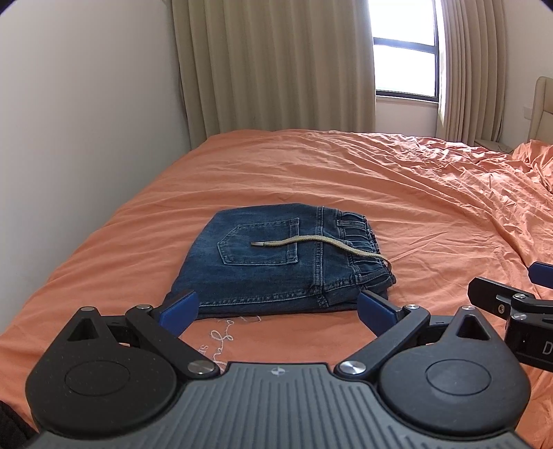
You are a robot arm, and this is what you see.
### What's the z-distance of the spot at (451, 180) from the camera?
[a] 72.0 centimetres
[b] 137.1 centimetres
a

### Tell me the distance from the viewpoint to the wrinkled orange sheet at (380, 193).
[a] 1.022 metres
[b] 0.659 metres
b

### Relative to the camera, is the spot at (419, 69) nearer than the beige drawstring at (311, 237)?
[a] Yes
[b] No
b

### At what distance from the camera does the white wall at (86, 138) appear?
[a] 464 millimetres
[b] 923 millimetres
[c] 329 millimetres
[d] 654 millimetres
b

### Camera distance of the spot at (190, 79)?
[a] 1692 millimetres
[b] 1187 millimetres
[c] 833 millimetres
a

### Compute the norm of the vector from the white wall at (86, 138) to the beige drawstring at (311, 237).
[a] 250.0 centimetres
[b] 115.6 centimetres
b

